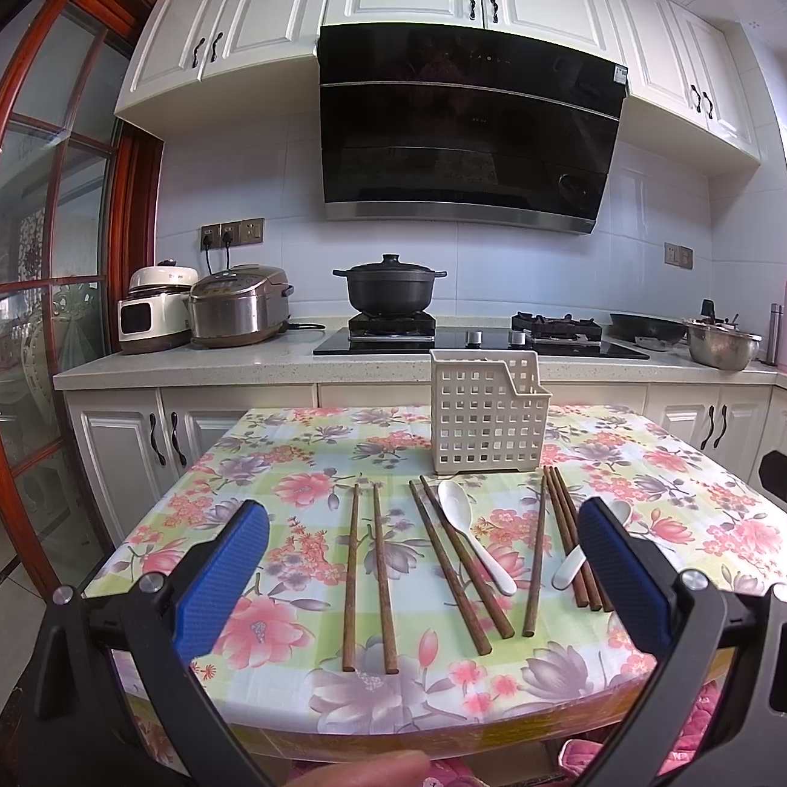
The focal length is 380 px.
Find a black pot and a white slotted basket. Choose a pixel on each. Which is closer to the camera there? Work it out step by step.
Black pot: pixel (389, 288), depth ≈ 87.6 cm
White slotted basket: pixel (490, 402), depth ≈ 44.7 cm
Depths: 44.7 < 87.6
Closer to the camera: white slotted basket
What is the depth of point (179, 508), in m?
0.361
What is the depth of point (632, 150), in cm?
110.9
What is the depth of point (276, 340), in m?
0.961
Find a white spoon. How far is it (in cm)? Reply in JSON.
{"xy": [453, 498], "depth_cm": 39.2}
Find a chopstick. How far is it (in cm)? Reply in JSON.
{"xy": [456, 588], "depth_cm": 27.8}
